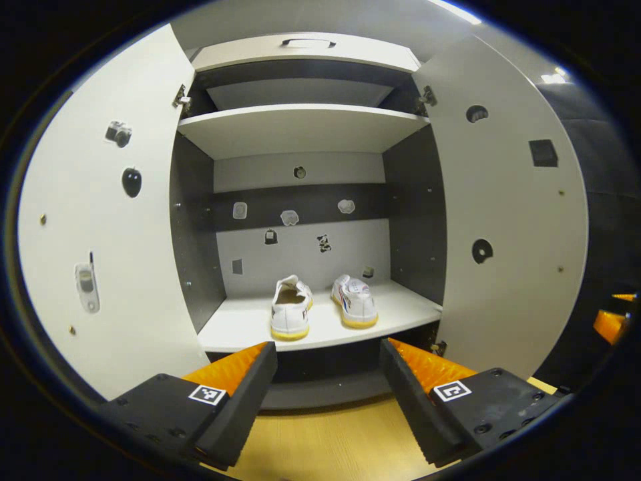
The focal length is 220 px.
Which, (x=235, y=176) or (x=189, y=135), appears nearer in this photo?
(x=189, y=135)

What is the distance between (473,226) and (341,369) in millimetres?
469

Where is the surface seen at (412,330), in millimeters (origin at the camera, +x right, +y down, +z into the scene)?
(237, 261, 467)

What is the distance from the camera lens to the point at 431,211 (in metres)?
0.40

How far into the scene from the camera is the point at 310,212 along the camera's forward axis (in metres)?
0.57

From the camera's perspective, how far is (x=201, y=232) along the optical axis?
1.425ft

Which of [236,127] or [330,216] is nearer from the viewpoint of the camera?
[236,127]

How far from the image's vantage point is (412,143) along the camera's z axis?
425 mm

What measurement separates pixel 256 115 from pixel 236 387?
43.4cm

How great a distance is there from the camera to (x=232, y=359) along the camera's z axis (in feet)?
0.34

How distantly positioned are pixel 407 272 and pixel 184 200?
54.8 centimetres

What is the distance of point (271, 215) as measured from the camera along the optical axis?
0.56 meters

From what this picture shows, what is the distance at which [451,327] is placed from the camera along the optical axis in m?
0.32

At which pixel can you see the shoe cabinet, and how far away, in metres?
(298, 129), 0.412 metres

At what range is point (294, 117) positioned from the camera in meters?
0.35

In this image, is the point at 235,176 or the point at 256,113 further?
the point at 235,176

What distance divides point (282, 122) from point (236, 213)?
294 mm

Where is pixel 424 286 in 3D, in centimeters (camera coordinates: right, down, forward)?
(23.8, 11.7, 43.5)
